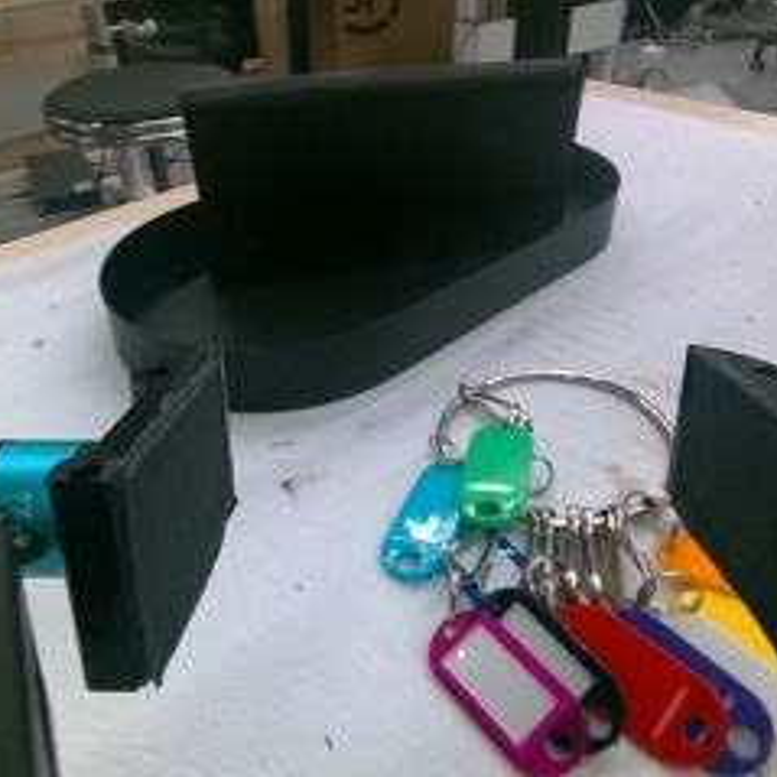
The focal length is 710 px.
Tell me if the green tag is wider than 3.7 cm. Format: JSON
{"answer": false}
